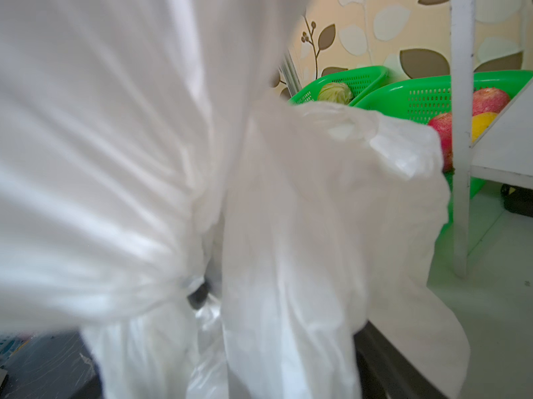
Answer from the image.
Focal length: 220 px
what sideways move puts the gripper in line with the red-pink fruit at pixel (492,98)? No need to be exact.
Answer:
right by 334 millimeters
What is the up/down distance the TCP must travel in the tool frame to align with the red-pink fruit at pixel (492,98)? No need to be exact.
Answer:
up by 58 millimeters
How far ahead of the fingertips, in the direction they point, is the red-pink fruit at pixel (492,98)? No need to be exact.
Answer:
273 millimeters
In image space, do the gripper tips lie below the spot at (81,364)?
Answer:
no
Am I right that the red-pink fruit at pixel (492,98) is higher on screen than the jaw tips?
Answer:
yes
